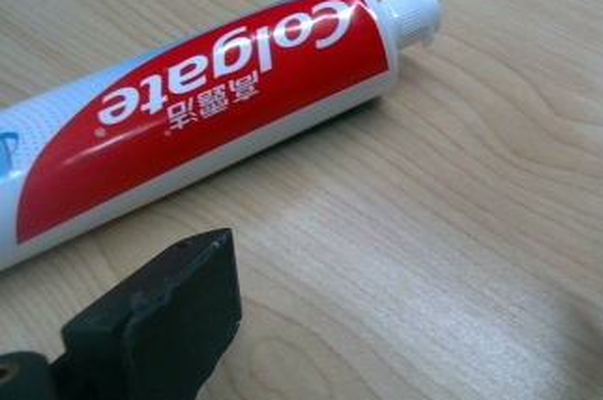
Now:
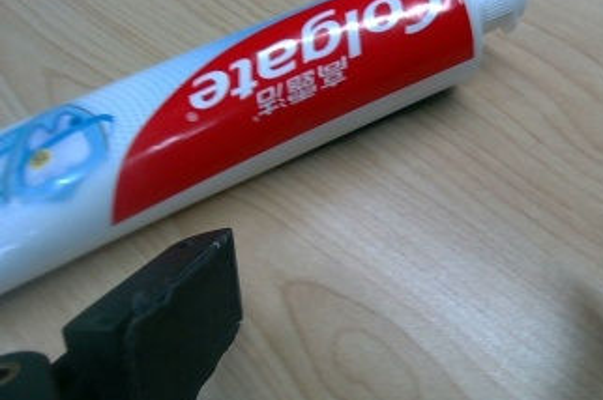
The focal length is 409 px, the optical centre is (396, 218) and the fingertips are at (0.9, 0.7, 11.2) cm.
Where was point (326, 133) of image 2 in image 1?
[246, 146]
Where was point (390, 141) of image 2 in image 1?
[315, 152]
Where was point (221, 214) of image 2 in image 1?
[144, 230]
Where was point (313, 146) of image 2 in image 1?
[236, 159]
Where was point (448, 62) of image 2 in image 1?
[363, 74]
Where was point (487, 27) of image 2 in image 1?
[404, 41]
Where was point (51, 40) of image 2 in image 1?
out of view
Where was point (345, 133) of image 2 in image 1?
[268, 146]
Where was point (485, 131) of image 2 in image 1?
[409, 141]
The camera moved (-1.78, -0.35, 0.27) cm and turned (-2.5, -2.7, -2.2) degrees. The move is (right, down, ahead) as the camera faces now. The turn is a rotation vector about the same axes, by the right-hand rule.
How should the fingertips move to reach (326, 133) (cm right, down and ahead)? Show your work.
Same point in image 1: (246, 146)
Lens distortion: small
Without the rotation = (246, 146) rotated by (2.5, 2.7, 2.2) degrees = (269, 123)
Shift in x = 269 - 326 = -57 px
Pixels from centre = 269 - 396 = -127 px
Depth = (focal length · move right - pixels from centre · move ahead) / shift = (409 · (-1.78) - (-127) · 0.27) / (-57) = (-728.02 - (-34.29)) / (-57) = -693.73 / (-57) = 12.2 cm
Right of the camera = (x - centre x) · depth / focal length = (326 - 396) · 12.2 / 409 = -2.1 cm
Down from the camera = (y - centre y) · depth / focal length = (133 - 218) · 12.2 / 409 = -2.5 cm
Offset = (right, down, depth) - fingertips = (-2.1, -2.5, 12.2) - (0.9, 0.7, 11.2) = (-3.0, -3.2, 1.0) cm
Would the fingertips close on that exact spot? no
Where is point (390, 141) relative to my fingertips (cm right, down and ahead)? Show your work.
Same point in image 1: (315, 152)
Lens distortion: small
Without the rotation = (315, 152) rotated by (2.5, 2.7, 2.2) degrees = (337, 131)
Shift in x = 337 - 390 = -53 px
Pixels from centre = 337 - 396 = -59 px
Depth = (focal length · move right - pixels from centre · move ahead) / shift = (409 · (-1.78) - (-59) · 0.27) / (-53) = (-728.02 - (-15.93)) / (-53) = -712.09 / (-53) = 13.4 cm
Right of the camera = (x - centre x) · depth / focal length = (390 - 396) · 13.4 / 409 = -0.2 cm
Down from the camera = (y - centre y) · depth / focal length = (141 - 218) · 13.4 / 409 = -2.5 cm
Offset = (right, down, depth) - fingertips = (-0.2, -2.5, 13.4) - (0.9, 0.7, 11.2) = (-1.1, -3.2, 2.2) cm
Would the fingertips close on that exact spot? no
